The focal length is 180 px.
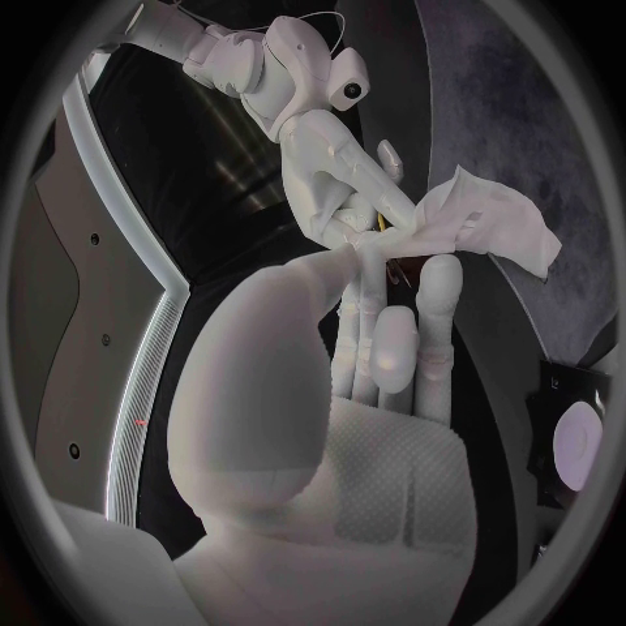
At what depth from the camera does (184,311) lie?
92.8cm

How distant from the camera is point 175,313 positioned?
0.884m

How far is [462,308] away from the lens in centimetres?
24.8

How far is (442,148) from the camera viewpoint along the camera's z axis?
17.4 cm

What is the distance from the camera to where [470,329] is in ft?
0.773

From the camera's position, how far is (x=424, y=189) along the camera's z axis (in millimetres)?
271
